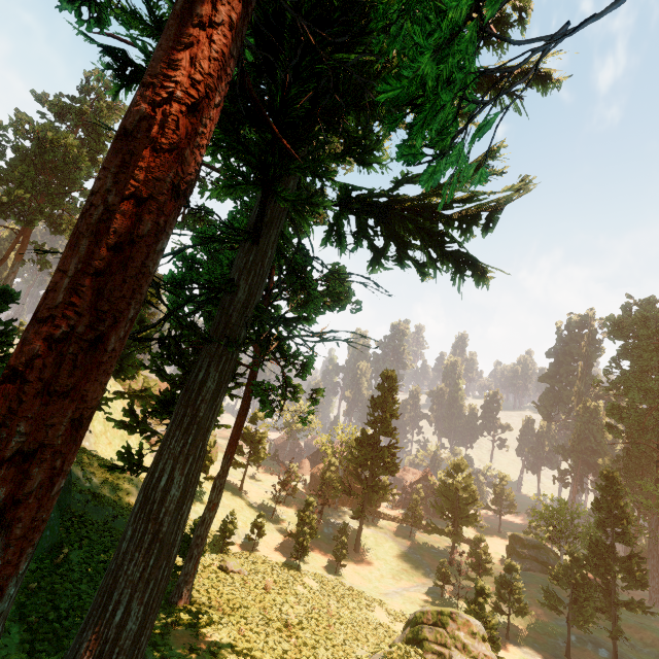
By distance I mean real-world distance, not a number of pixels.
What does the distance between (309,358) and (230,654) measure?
1279 centimetres

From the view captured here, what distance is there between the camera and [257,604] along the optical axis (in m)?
20.5

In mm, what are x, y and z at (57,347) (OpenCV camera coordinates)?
(-1385, 92, 1676)

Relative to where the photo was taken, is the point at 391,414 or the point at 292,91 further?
the point at 391,414

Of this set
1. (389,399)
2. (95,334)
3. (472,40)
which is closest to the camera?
(472,40)

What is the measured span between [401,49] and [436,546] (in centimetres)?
6246

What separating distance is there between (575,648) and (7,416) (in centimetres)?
4770

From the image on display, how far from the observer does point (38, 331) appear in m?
1.68

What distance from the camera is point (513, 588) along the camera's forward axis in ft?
96.9

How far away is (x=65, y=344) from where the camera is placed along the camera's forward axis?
1.70 meters

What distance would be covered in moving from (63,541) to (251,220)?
19.5 m

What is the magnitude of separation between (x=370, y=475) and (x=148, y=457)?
29344 mm

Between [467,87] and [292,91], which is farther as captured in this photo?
[292,91]

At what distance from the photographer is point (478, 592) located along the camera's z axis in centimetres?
2391

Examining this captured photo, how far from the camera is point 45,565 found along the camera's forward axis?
1528cm

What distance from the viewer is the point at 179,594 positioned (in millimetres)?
17094

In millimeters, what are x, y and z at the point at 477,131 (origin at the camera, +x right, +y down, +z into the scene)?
(794, -1065, 1771)

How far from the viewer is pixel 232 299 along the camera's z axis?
39.7ft

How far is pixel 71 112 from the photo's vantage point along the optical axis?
50.9 metres

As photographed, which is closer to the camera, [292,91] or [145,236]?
[145,236]

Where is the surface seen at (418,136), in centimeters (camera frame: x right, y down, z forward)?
(47, -102, 173)

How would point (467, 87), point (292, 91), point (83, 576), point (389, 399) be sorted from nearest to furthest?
point (467, 87)
point (292, 91)
point (83, 576)
point (389, 399)

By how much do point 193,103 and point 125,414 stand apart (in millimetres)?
25733
